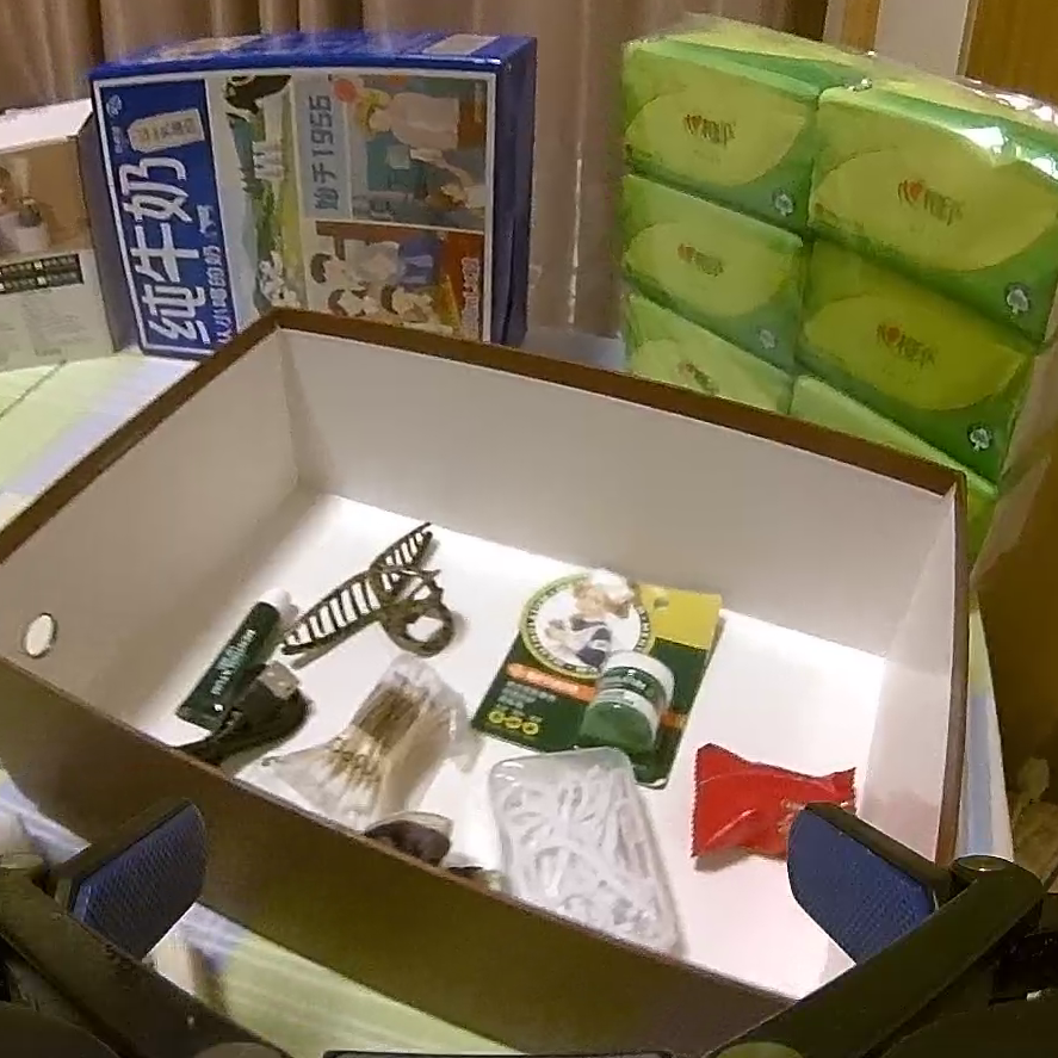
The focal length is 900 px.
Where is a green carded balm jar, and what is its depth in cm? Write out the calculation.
Position in the image: (629, 704)
Edge pixels: (594, 691), (663, 714)
Size in pixels = √((663 − 594)² + (714 − 691)²) = 73 px
True size ≈ 3.0 cm
Distance = focal length × true size ÷ size in pixels = 900 × 3.0 ÷ 73 = 37.0 cm
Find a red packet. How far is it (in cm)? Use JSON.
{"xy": [748, 805], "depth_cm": 33.0}
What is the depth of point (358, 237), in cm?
51.8
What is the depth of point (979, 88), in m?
0.321
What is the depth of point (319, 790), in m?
0.345
